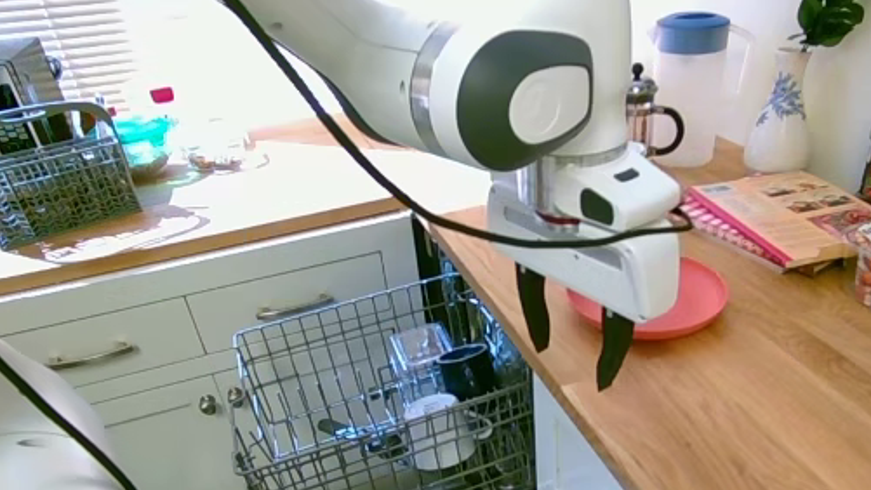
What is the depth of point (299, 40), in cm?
42.6
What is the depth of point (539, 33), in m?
0.410
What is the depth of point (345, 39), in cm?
44.7
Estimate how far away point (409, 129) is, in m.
0.455
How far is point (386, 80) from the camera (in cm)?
44.9
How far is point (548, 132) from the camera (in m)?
0.429
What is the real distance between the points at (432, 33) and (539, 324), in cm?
29.9
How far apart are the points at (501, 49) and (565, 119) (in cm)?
6.3
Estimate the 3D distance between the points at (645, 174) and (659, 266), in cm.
7.0
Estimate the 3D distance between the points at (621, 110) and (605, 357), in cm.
20.5
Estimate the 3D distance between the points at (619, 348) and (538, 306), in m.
0.096
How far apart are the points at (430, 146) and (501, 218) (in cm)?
17.0
